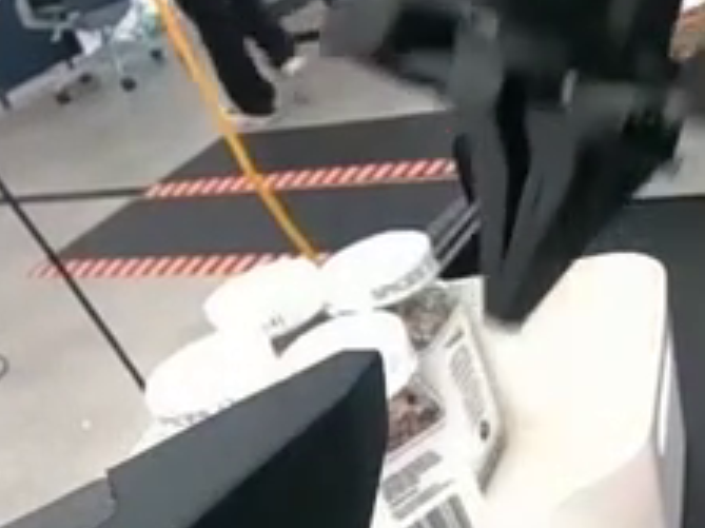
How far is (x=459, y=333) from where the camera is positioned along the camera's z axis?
383 millimetres

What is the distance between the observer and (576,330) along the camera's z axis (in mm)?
395

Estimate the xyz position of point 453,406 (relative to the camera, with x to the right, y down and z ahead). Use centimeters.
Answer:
(3.6, 5.0, 36.1)

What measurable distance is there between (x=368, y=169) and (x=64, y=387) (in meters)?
1.076

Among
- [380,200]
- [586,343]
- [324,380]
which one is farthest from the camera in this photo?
[380,200]

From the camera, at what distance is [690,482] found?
39.1 centimetres

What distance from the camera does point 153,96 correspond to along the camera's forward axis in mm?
4931

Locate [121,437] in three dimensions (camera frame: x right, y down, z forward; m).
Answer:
(-0.460, 0.362, 2.328)

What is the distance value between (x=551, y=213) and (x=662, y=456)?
94 mm

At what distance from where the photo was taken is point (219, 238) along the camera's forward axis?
3117 mm

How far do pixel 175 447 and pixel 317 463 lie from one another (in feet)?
0.038

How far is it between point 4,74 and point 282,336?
5.348 meters

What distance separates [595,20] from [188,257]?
9.166 ft

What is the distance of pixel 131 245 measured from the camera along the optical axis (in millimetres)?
3305

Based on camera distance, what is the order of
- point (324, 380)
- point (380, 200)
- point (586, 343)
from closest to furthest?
point (324, 380) < point (586, 343) < point (380, 200)

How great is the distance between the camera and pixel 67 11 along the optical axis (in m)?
5.434

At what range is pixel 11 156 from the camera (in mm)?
4750

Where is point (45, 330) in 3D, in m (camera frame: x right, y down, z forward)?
(-0.773, 0.172, 2.965)

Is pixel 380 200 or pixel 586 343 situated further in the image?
pixel 380 200

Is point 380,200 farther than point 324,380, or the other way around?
point 380,200

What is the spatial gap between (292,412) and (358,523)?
16 millimetres

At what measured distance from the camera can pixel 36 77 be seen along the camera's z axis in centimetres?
554.2
